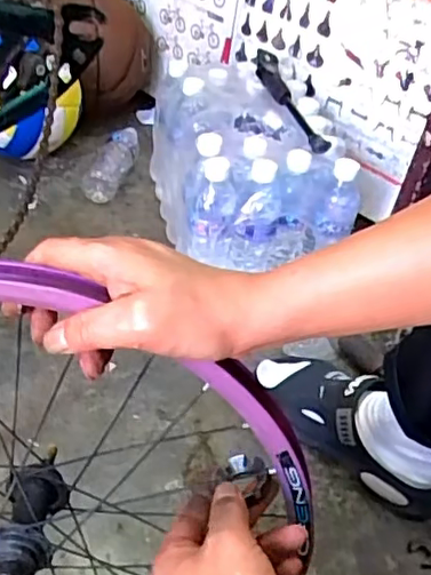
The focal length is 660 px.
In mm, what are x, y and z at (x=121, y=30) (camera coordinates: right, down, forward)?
(-170, -457, 1218)

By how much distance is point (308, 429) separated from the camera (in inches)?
31.93

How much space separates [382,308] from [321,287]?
0.03 metres

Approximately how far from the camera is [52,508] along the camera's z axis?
19.88 inches

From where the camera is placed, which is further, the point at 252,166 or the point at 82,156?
the point at 82,156

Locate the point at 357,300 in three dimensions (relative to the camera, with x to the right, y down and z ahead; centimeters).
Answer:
(7.4, 0.7, 35.8)

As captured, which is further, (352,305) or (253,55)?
(253,55)

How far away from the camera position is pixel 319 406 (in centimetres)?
77.6

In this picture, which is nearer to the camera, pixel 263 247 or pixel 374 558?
pixel 374 558

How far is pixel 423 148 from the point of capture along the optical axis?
1001mm

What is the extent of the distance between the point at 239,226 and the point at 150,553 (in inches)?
17.60

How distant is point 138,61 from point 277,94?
0.37 metres

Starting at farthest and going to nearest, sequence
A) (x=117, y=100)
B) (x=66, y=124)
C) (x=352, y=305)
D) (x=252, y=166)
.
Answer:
1. (x=117, y=100)
2. (x=66, y=124)
3. (x=252, y=166)
4. (x=352, y=305)

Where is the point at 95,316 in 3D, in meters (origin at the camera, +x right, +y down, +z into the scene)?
(-0.065, 0.016, 0.353)

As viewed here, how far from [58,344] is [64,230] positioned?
0.75 m

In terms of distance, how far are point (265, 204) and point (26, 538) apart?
582 mm

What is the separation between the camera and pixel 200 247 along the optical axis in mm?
946

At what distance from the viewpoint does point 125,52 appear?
4.089 feet

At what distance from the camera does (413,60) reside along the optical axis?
1.03 metres

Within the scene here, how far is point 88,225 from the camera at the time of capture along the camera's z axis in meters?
1.11

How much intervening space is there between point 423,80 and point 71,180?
1.961ft

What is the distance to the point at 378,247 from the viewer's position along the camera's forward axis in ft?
1.17

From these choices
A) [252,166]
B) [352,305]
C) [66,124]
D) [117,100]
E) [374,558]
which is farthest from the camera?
[117,100]
